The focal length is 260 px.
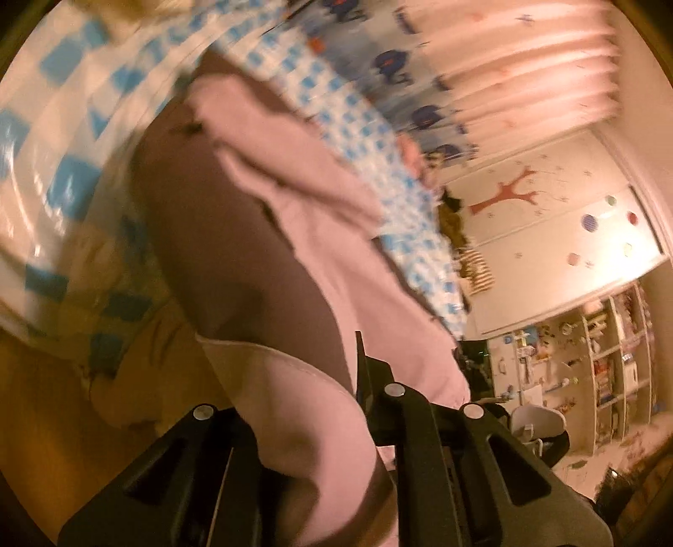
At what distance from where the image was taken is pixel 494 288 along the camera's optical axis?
1.66 m

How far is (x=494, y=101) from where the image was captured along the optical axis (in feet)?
3.81

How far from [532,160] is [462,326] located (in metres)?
1.60

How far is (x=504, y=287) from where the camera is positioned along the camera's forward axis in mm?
1608

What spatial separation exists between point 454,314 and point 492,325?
0.65m

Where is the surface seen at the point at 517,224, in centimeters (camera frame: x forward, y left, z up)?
(161.0, -140.8, 37.7)

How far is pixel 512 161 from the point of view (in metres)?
1.68

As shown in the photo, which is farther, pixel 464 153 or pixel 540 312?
pixel 464 153

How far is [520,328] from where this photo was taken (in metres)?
1.47

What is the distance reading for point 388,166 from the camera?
45.97 inches

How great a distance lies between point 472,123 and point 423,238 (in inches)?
39.41

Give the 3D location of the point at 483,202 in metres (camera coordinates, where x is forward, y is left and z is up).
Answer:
(1.819, -1.215, 0.584)

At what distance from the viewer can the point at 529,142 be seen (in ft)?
4.84

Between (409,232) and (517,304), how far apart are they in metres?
1.14

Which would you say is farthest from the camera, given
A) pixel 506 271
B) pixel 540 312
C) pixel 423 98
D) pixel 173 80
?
pixel 506 271

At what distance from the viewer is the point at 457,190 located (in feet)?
6.50

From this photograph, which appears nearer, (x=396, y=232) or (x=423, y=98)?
(x=396, y=232)

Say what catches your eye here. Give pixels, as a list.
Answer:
- bed cover (67, 184)
- pink garment (295, 235)
